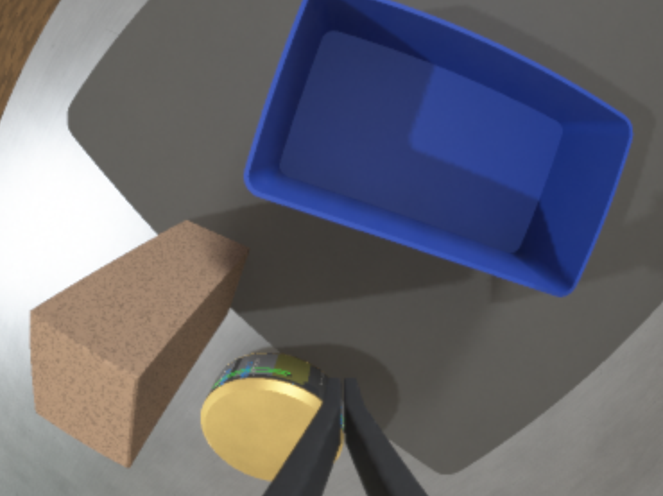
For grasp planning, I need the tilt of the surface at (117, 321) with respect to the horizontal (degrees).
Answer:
90
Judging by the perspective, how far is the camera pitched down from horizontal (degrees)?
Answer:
74
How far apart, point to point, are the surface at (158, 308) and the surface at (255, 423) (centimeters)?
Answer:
11.0
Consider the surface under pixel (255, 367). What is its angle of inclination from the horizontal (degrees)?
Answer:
90
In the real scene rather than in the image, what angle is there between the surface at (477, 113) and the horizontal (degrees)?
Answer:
0
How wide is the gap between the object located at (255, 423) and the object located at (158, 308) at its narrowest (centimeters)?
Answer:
2.6
